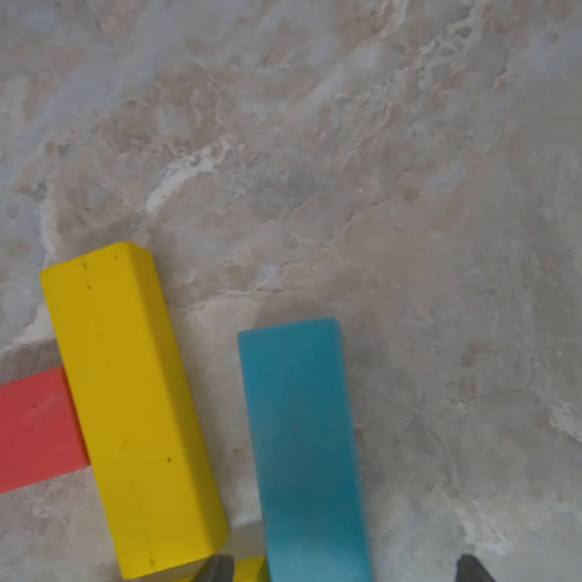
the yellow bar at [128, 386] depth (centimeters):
12
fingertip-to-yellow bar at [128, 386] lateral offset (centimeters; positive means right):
-6
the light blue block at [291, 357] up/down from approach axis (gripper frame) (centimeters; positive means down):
-3
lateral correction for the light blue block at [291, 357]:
left
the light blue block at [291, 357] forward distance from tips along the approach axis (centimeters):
4
